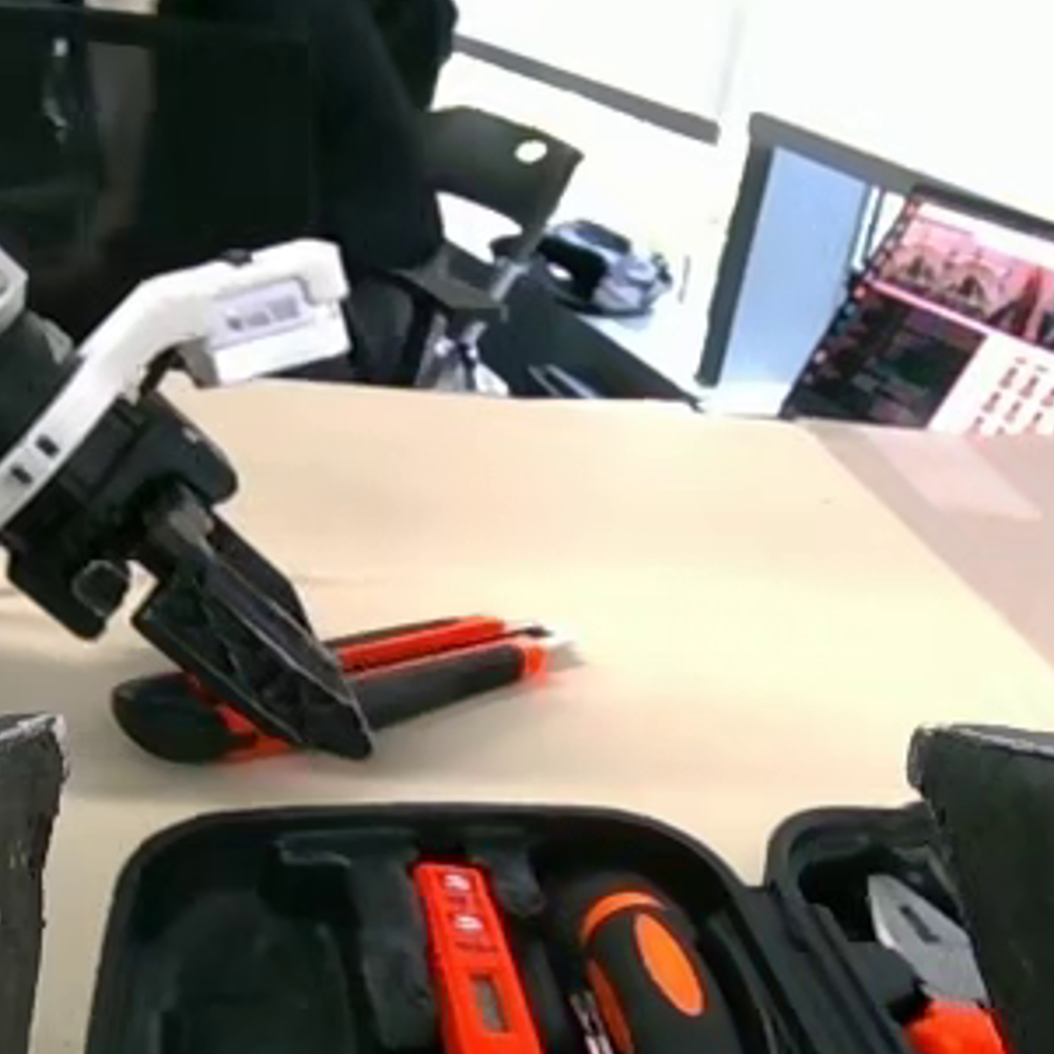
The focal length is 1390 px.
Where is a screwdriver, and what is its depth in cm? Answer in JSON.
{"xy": [667, 1010], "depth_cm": 28.4}
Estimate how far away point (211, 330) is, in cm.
34.1
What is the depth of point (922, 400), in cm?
104.1
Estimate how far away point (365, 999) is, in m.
0.288
